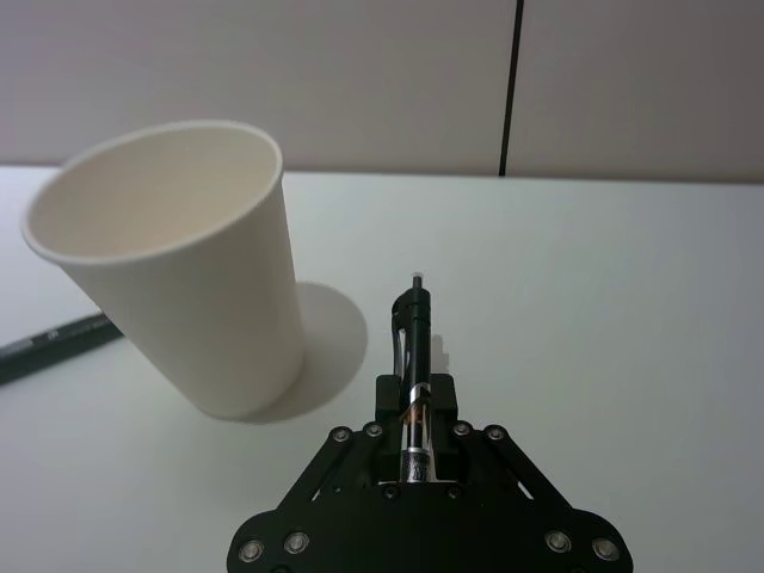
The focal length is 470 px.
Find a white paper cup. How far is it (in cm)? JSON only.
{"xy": [192, 264], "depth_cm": 14.6}
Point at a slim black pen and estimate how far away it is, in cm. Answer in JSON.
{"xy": [412, 340], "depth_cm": 17.3}
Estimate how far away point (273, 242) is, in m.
0.173
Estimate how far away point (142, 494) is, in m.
0.202
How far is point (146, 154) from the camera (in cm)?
19.5
